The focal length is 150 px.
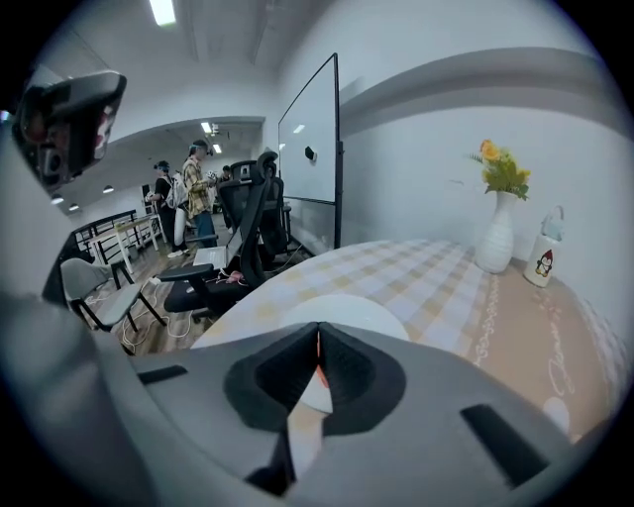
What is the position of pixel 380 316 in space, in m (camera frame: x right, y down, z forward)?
(0.086, 0.094, 0.189)

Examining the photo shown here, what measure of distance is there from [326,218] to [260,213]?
919 millimetres

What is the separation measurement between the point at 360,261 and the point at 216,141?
521.1 centimetres

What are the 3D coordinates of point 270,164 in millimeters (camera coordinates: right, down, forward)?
(-269, -471, 752)

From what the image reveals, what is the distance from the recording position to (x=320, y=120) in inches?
28.98

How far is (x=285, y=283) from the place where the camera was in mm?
271

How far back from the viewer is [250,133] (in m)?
3.343

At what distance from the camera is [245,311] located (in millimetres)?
204

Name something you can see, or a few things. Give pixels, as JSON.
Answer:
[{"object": "white vase", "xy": [496, 233]}, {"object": "shrimp", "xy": [319, 373]}]

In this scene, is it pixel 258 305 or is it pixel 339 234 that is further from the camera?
pixel 339 234

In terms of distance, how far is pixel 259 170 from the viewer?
0.676 m

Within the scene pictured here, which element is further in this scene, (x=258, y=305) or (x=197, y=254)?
(x=197, y=254)

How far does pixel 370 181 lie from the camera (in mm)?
908

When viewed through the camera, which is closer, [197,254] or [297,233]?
[197,254]

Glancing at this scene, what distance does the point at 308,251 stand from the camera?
207.1cm

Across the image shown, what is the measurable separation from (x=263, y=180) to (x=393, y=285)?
0.775m

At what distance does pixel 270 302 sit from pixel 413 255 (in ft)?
1.215

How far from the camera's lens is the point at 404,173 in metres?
0.686
